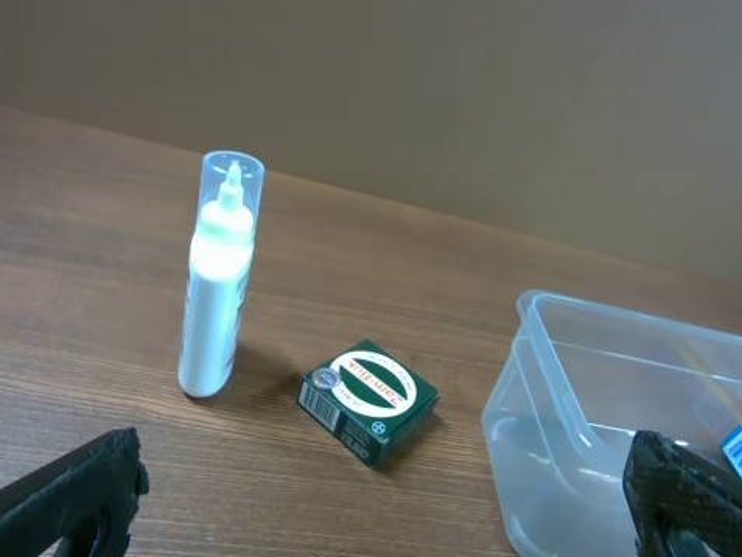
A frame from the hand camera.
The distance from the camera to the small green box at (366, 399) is 29.7 cm.
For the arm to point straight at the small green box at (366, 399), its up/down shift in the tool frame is 12.2 cm down.
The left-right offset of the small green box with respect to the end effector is 1.2 cm left.
